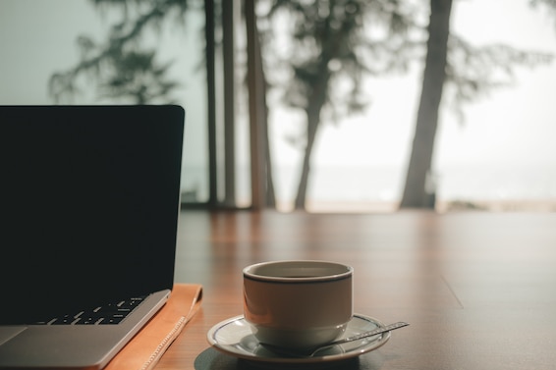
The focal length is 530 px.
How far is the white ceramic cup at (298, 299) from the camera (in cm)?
42.8
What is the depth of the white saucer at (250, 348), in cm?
44.4
